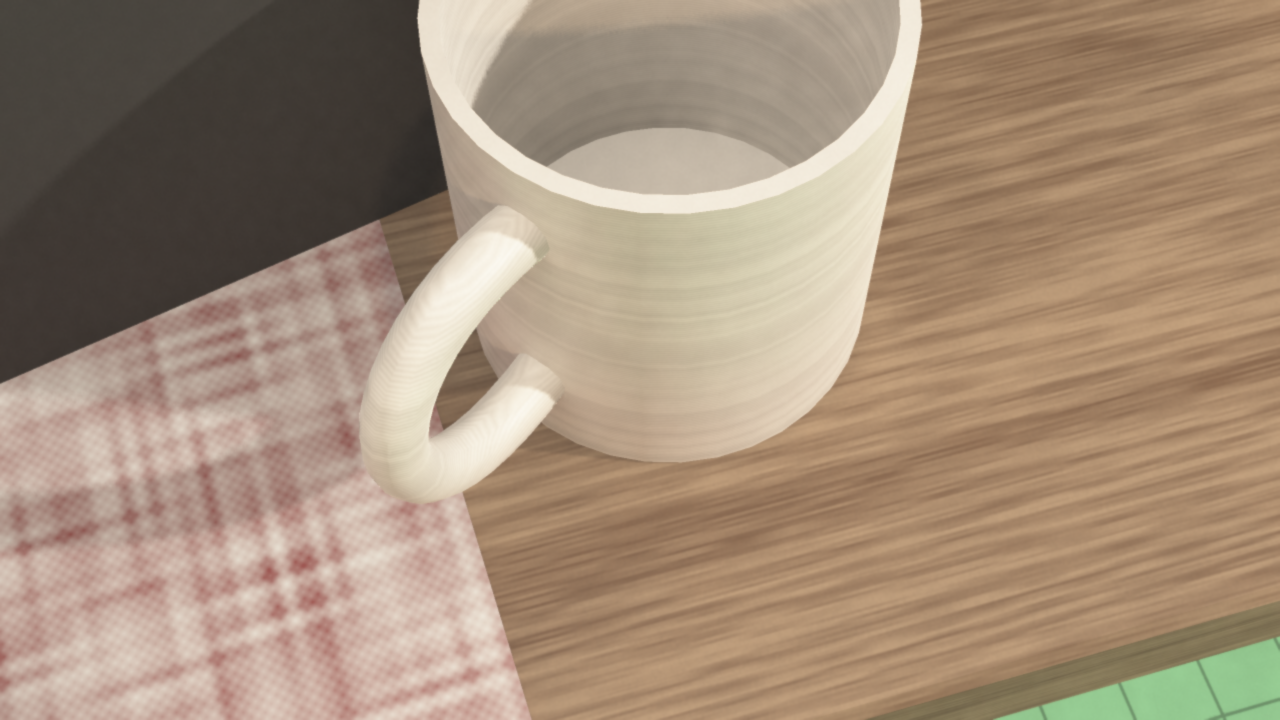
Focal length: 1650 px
Q: Give me the range from the camera to the mug at pixel [635, 274].
A: 23.5 cm
Q: I want to know how far the surface at [706, 185] is from the mug at pixel [635, 274].
A: 8.1 cm
Q: In this picture, how far from the camera is the surface at [51, 422]?
A: 29.5 cm
Q: Tell me the distance from the viewpoint to the surface at [9, 290].
A: 27.9 cm
Q: Could you estimate how far the surface at [822, 580] is from the camera?
A: 27.9 cm
Q: Can you measure the surface at [52, 18] to the surface at [591, 329]?
A: 9.0 cm
